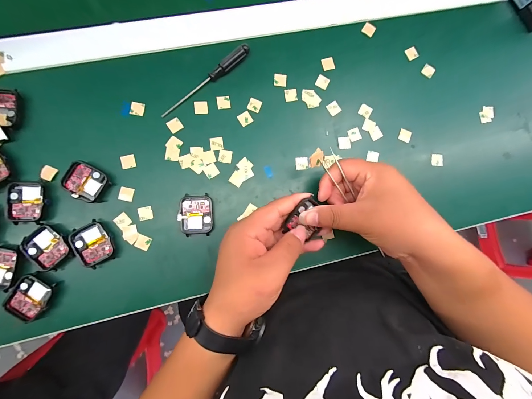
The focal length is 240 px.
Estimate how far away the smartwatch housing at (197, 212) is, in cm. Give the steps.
Edges: (187, 194), (187, 236)
Physical size parallel to the image plane ≈ 4.9 cm
Size in the image = 236 - 194 = 42 px
Distance from the camera = focal length * physical size / size in the image = 240 * 4.9 / 42 = 28.0 cm
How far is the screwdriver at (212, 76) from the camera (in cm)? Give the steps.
Edges: (163, 117), (248, 45)
Physical size parallel to the image plane ≈ 13.4 cm
Size in the image = sqrt((248 - 163)^2 + (117 - 45)^2) = 111 px
Distance from the camera = focal length * physical size / size in the image = 240 * 13.4 / 111 = 29.0 cm
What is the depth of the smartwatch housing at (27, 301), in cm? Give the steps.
Edges: (40, 279), (18, 318)
Physical size parallel to the image plane ≈ 4.7 cm
Size in the image = sqrt((40 - 18)^2 + (318 - 279)^2) = 45 px
Distance from the camera = focal length * physical size / size in the image = 240 * 4.7 / 45 = 25.1 cm
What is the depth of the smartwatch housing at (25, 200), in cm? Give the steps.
Edges: (25, 182), (25, 222)
Physical size parallel to the image plane ≈ 4.4 cm
Size in the image = 222 - 182 = 40 px
Distance from the camera = focal length * physical size / size in the image = 240 * 4.4 / 40 = 26.4 cm
